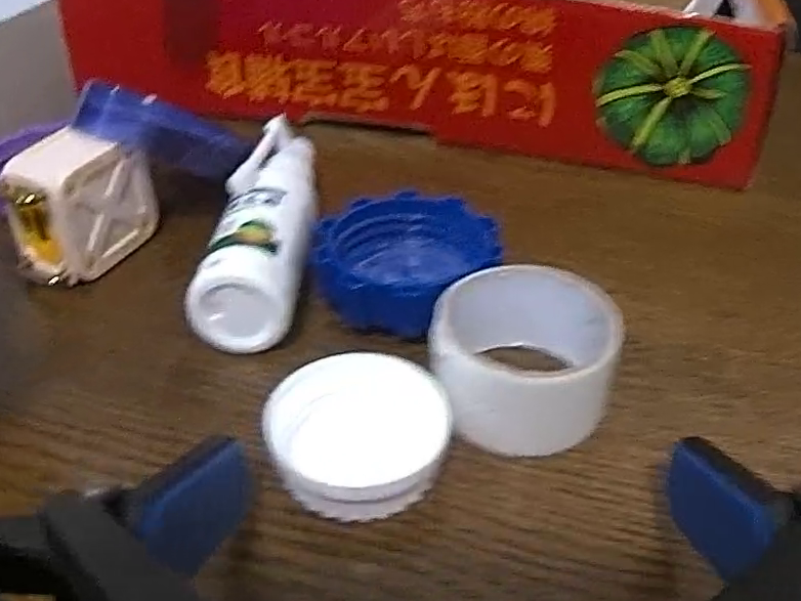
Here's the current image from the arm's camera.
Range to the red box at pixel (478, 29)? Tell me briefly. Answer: 275 millimetres.
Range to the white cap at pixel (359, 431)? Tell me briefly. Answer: 161 millimetres.
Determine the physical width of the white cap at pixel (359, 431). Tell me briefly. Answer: Something like 40 millimetres.
